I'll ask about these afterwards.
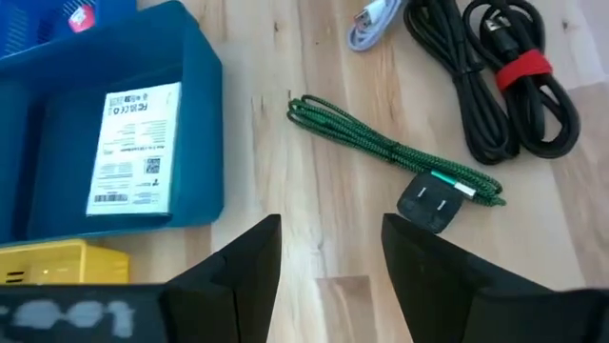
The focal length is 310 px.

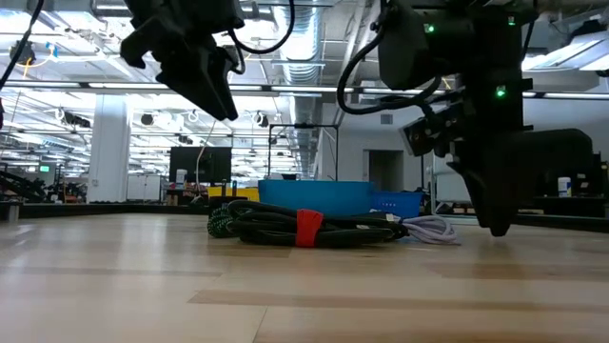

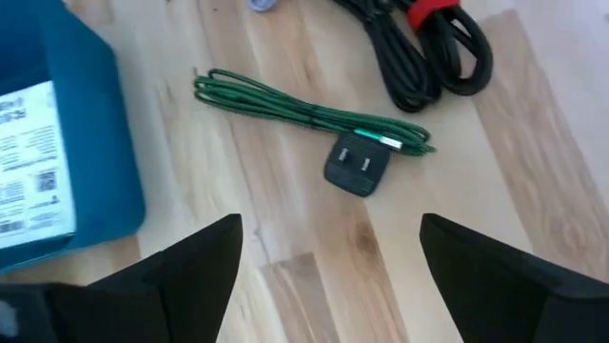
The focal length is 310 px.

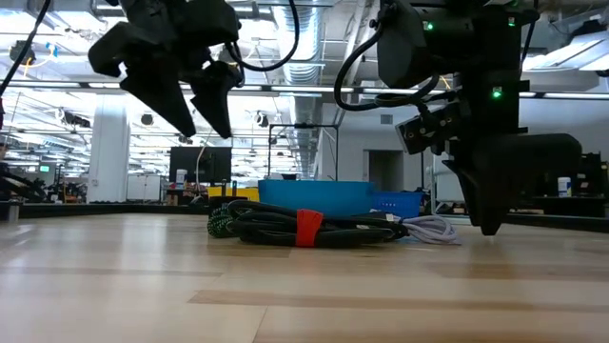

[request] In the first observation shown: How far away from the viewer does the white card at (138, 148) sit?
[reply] Depth: 0.266 m.
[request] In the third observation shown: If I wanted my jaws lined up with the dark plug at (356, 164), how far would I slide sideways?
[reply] Approximately 0.018 m right.
